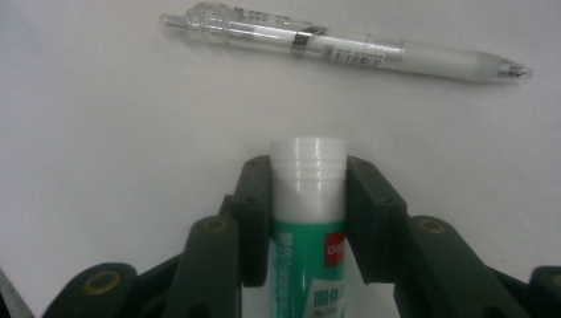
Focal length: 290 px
dist the glue stick near (307, 199) to the spot at pixel (21, 142): 12 centimetres
the glue stick near (307, 199) depth value: 8 centimetres
camera depth of the spot at pixel (103, 259): 11 centimetres
